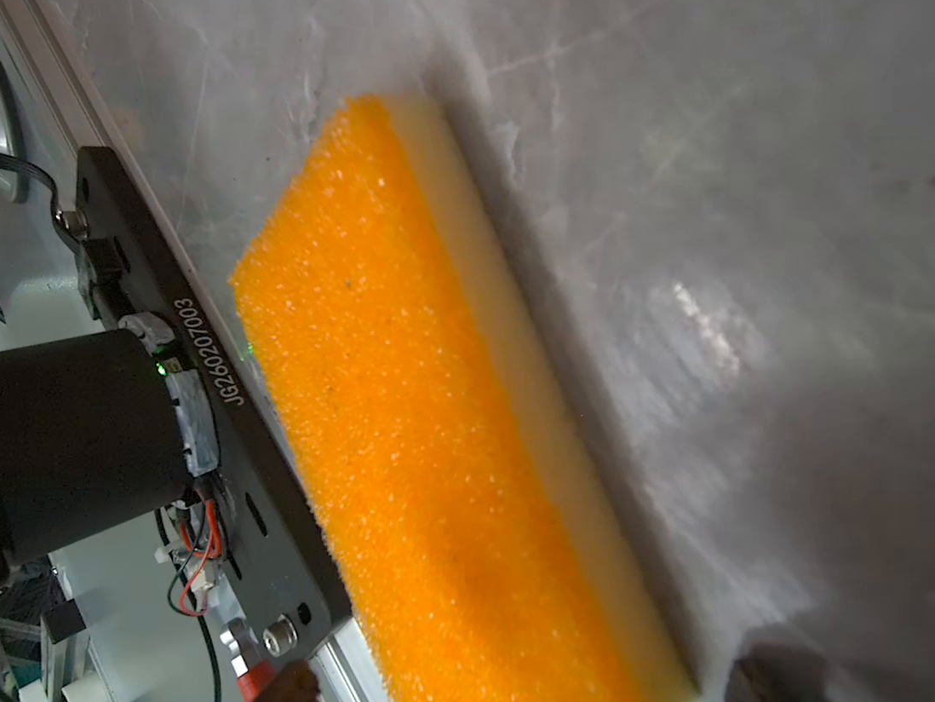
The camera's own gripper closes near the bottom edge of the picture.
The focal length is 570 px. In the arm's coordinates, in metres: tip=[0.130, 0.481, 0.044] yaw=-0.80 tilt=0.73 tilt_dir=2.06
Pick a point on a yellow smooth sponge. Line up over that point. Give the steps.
Yellow smooth sponge: at (519, 642)
Going straight down, the gripper lands at: (539, 665)
Error right in the picture ≈ -0.004 m
Error up in the picture ≈ 0.001 m
Picture right, in the arm's axes = (cos(yaw), sin(yaw)) = (cos(-0.80), sin(-0.80)) = (0.697, -0.717)
Picture up, in the arm's axes = (-sin(yaw), cos(yaw)) = (0.717, 0.697)
Move = error right × picture right + error up × picture up = -0.004 × (0.697, -0.717) + 0.001 × (0.717, 0.697) = (-0.002, 0.004) m
Goal = tip + move = (0.130, 0.481) + (-0.002, 0.004) = (0.128, 0.485) m
Length of the move = √((-0.002)² + 0.004²) = 0.004 m
Lined up before moving (within 0.02 m)? 0.004 < 0.02, so yes
